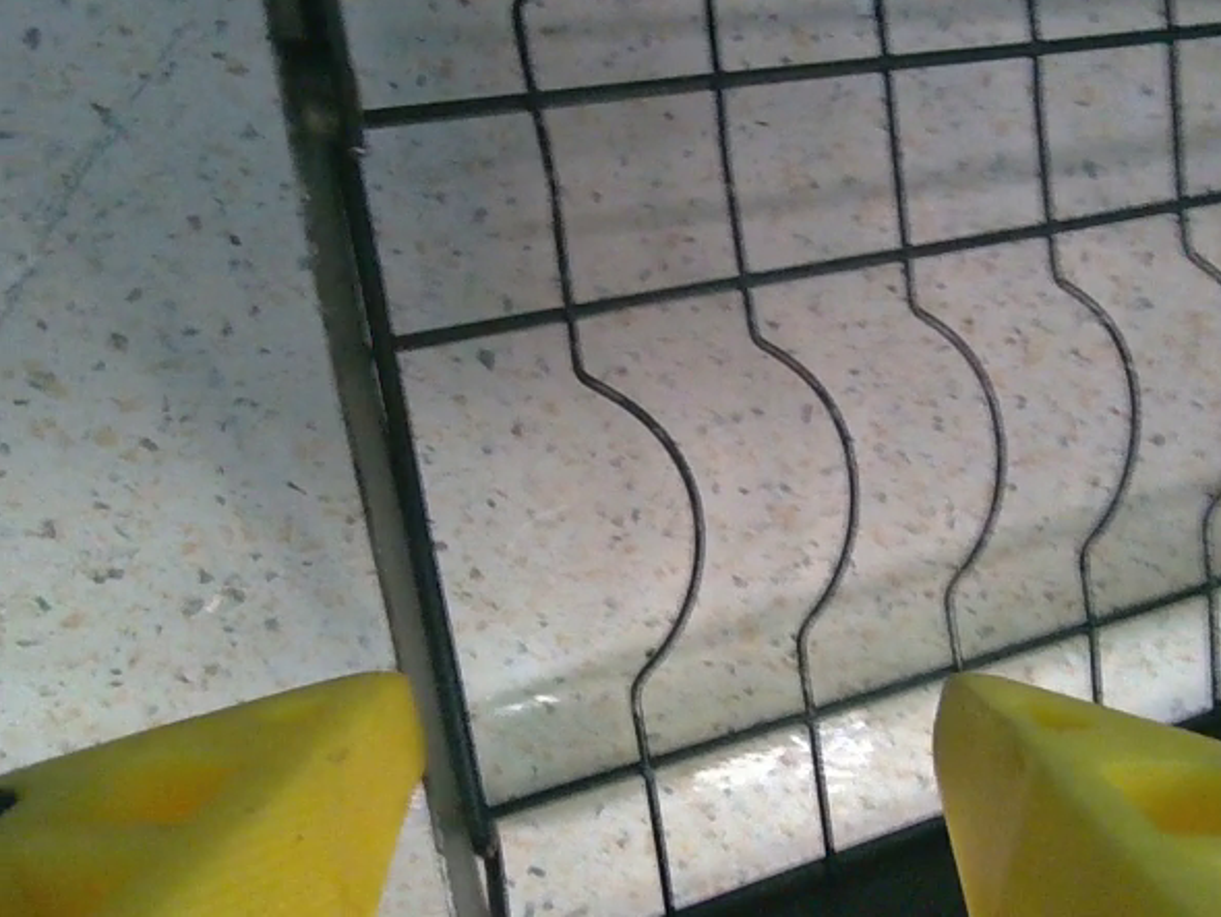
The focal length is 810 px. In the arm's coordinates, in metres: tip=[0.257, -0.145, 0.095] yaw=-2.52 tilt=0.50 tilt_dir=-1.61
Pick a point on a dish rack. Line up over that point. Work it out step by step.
Dish rack: at (901, 870)
Where the gripper would land: (548, 549)
Offset right in the image ≈ 0.089 m
Offset up in the image ≈ -0.090 m
Image right, in the arm's axes = (cos(yaw), sin(yaw)) = (cos(-2.52), sin(-2.52)) = (-0.813, -0.582)
Image up, in the arm's axes = (-sin(yaw), cos(yaw)) = (0.582, -0.813)
Move = offset right × image right + offset up × image up = 0.089 × (-0.813, -0.582) + (-0.090) × (0.582, -0.813) = (-0.125, 0.021) m
Goal = tip + move = (0.257, -0.145) + (-0.125, 0.021) = (0.132, -0.124) m
Length of the move = √((-0.125)² + 0.021²) = 0.127 m
Lined up before moving (within 0.02 m)? 0.127 ≥ 0.02, so no
